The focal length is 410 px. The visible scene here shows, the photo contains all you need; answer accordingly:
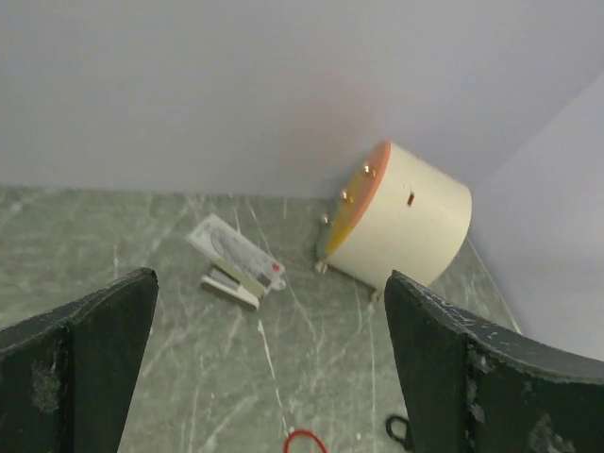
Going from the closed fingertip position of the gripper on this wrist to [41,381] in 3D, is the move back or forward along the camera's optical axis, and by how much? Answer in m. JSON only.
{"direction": "back", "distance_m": 0.072}

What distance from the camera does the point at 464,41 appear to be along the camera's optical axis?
2.262 feet

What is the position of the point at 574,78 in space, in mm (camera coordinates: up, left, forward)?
(296, -545, 833)

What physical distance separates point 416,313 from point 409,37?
2.113ft

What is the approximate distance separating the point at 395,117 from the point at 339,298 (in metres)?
0.36

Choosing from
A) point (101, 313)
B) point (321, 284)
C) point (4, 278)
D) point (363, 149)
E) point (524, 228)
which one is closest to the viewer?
point (101, 313)

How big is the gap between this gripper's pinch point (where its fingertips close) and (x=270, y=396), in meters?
0.53

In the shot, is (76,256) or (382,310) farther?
(382,310)

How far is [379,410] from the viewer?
2.220 feet

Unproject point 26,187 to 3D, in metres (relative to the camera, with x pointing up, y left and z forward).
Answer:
(0.066, 0.461, 0.660)

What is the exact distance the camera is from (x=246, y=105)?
669 mm

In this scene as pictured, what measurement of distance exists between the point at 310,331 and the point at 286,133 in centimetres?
35.8

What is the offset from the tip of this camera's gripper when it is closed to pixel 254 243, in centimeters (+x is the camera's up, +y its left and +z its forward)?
(-1.5, 7.9, 62.7)

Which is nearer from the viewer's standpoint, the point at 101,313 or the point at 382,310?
the point at 101,313

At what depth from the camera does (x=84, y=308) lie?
0.323 feet

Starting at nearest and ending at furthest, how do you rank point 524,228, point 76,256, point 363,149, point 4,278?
point 4,278 → point 76,256 → point 363,149 → point 524,228

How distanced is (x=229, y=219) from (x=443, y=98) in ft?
1.54

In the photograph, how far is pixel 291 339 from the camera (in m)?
0.69

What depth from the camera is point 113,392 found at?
110mm

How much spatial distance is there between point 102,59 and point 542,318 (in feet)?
3.29

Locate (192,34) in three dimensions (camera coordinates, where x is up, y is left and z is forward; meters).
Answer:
(0.262, 0.149, 0.549)

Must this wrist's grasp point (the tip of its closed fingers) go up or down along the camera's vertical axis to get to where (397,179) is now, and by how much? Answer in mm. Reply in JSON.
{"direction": "up", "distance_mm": 92}

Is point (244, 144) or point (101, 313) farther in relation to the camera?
point (244, 144)

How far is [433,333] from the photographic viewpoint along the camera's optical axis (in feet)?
0.33

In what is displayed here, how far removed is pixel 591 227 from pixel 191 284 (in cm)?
80.1

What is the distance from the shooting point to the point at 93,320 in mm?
98

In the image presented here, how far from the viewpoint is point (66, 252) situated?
0.62m
